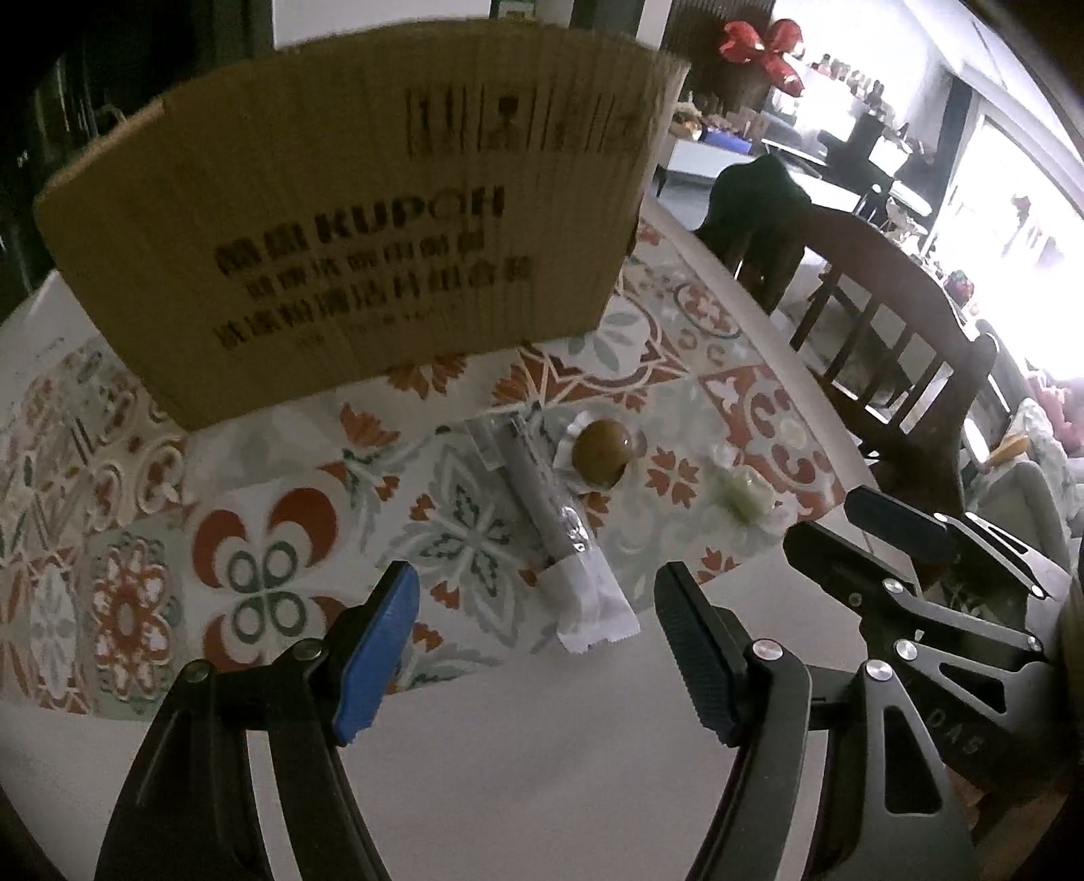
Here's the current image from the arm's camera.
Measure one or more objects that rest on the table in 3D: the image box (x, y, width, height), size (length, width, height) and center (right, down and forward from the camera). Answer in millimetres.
1. clear plastic packet: [468, 413, 172, 240], [102, 29, 17], [2, 31, 155] mm

